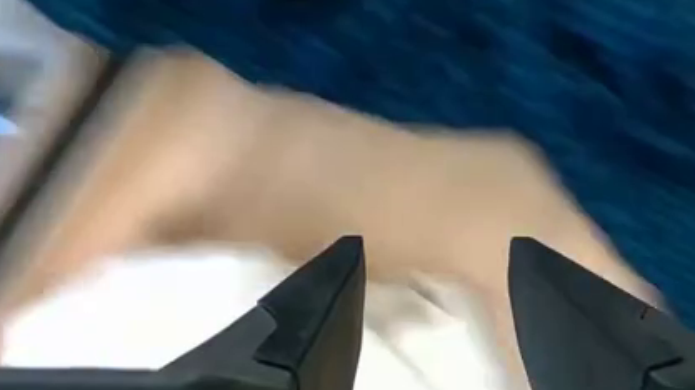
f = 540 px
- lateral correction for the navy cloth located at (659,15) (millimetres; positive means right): 127
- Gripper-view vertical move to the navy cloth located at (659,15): up
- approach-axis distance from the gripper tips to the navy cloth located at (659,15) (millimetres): 194
